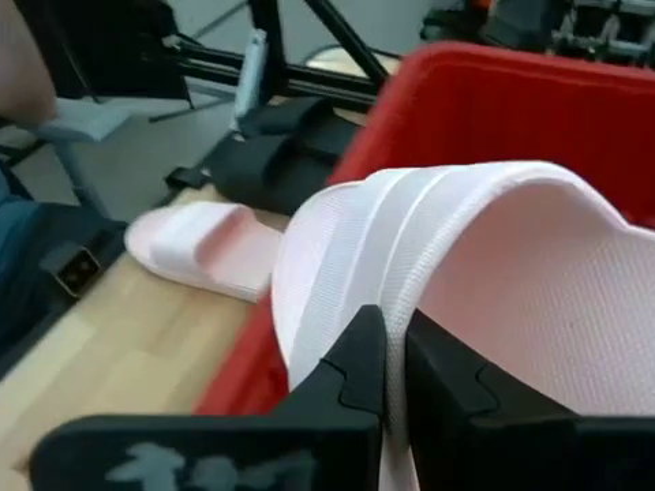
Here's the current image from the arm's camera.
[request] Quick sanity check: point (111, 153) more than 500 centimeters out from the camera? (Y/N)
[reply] N
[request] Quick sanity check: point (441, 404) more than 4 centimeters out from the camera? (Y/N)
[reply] Y
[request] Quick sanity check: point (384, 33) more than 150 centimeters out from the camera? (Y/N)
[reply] Y
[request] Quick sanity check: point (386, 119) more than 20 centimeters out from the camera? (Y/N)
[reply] Y
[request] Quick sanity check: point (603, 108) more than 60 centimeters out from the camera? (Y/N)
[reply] N
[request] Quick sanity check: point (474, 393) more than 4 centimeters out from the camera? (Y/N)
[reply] Y
